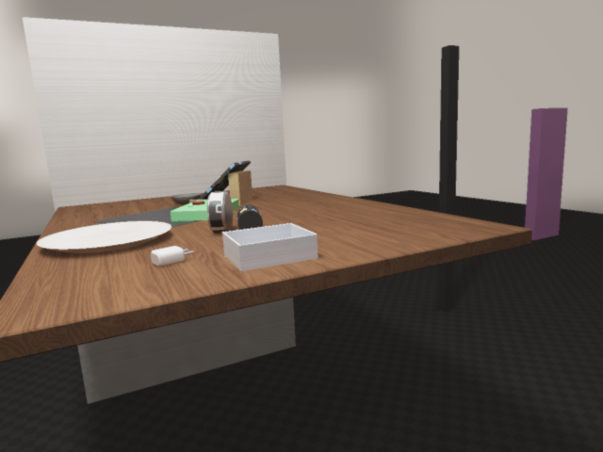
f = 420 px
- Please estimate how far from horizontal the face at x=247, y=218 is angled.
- 89 deg
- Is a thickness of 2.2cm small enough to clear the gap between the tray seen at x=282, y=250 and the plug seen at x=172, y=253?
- Yes
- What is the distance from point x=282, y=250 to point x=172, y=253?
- 17.3cm
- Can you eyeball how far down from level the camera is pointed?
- 11 deg
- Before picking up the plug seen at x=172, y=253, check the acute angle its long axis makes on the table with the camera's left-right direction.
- 41 deg
